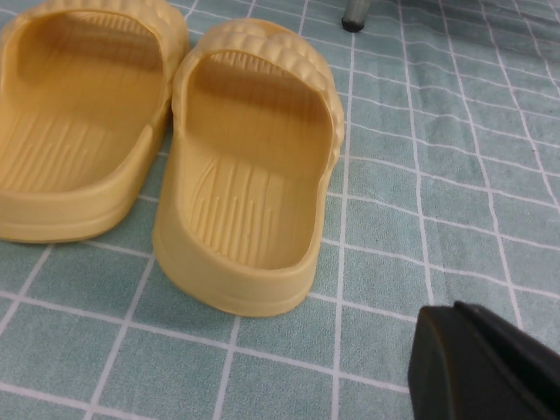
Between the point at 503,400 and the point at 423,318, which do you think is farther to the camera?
the point at 423,318

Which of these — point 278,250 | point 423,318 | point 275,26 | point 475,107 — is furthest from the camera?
point 475,107

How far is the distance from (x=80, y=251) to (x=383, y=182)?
18.9 cm

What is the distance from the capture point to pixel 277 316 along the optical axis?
25.0cm

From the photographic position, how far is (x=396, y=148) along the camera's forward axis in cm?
37.2

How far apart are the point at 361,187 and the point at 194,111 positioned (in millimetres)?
113

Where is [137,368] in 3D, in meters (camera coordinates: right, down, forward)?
(-0.059, 0.065, 0.216)

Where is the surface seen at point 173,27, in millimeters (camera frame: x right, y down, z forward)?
(-67, -116, 335)

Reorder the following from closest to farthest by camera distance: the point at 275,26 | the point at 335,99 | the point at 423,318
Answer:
the point at 423,318 < the point at 335,99 < the point at 275,26

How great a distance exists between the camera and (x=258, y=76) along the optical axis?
14.51 inches

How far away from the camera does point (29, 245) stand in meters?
0.246

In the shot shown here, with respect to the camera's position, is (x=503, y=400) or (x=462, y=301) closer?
(x=503, y=400)

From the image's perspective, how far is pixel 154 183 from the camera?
11.63 inches

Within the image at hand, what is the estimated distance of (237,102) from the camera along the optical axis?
1.150 ft

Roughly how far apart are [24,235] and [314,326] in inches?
5.39

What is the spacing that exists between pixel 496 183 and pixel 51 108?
28.7cm

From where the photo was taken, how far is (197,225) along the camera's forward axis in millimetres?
258

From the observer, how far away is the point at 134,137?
11.53 inches

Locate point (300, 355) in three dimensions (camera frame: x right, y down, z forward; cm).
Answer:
(0.9, 6.5, 23.8)

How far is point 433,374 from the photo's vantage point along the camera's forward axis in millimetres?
101

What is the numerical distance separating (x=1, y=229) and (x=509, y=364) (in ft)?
0.672

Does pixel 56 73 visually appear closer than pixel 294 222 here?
No

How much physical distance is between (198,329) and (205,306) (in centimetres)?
1.3
